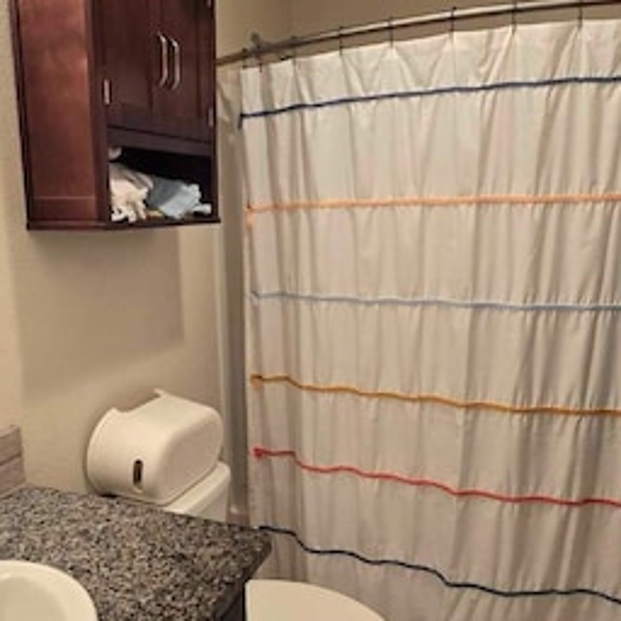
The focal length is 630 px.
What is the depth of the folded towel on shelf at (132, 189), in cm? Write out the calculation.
Endpoints: (130, 168), (130, 223)
Physical size ≈ 11.2 cm
Apparent size = 223 - 168 = 55 px
Distance = focal length × physical size / apparent size = 630 × 11.2 / 55 = 128.3 cm
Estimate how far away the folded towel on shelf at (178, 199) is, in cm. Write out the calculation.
Endpoints: (147, 194), (210, 207)
Physical size ≈ 14.8 cm
Apparent size = √((210 - 147)² + (207 - 194)²) = 64 px
Distance = focal length × physical size / apparent size = 630 × 14.8 / 64 = 145.7 cm
